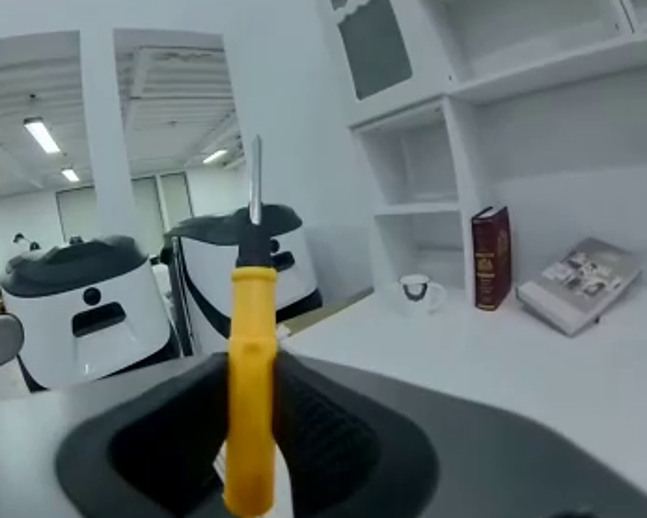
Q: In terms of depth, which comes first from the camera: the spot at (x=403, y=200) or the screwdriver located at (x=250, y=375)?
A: The screwdriver located at (x=250, y=375)
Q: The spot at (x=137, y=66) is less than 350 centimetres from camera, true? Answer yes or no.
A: Yes
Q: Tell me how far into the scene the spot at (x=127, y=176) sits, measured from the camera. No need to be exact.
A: 132 centimetres
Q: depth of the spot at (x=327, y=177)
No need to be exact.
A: 130 centimetres
